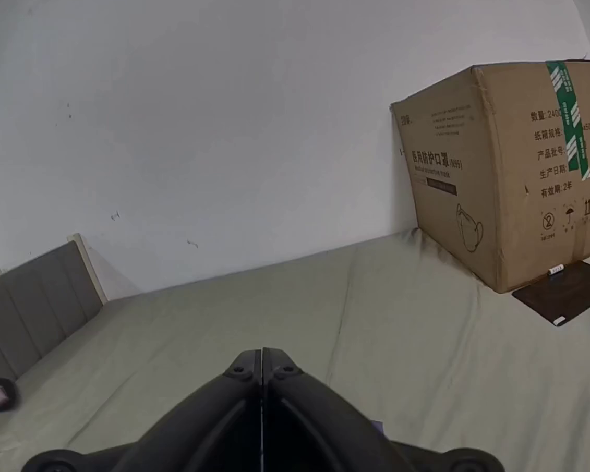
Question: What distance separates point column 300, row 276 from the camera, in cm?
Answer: It's 100.3 cm away.

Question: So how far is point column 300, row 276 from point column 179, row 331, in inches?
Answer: About 17.2 in apart.

